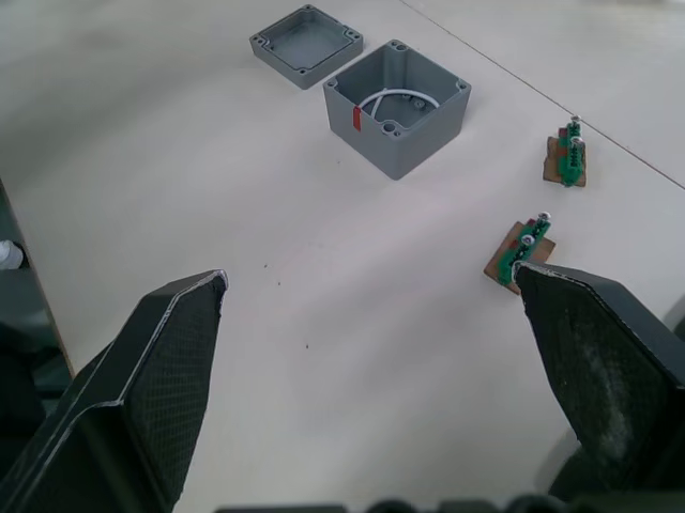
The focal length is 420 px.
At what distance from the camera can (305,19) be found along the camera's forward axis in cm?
39.3

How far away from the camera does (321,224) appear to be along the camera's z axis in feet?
0.94

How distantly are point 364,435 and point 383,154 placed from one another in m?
0.18

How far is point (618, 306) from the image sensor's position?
7.0 cm

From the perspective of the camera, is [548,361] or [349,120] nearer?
[548,361]

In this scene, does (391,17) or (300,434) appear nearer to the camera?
(300,434)

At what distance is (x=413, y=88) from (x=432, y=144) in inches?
2.32

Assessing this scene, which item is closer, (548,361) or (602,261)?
(548,361)

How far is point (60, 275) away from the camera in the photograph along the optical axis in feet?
0.96

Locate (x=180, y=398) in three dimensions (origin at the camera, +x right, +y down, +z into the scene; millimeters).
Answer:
(-29, 26, 74)

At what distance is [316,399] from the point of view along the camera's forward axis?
23.3 cm

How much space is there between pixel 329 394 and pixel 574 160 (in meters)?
0.22

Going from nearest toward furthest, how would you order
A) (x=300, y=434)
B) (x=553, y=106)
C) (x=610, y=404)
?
1. (x=610, y=404)
2. (x=300, y=434)
3. (x=553, y=106)

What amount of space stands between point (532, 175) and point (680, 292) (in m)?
0.11

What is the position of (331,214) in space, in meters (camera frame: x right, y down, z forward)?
(-0.007, -0.026, 0.291)

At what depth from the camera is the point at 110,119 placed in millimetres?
357

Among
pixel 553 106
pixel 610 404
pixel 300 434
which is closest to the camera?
pixel 610 404

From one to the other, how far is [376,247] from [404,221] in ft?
0.09

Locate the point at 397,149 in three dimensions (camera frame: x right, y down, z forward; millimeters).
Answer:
(36, -66, 270)

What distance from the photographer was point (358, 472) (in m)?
0.21

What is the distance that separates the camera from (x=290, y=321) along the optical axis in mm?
257

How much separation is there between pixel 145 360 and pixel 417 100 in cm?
30.1

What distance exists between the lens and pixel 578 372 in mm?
77
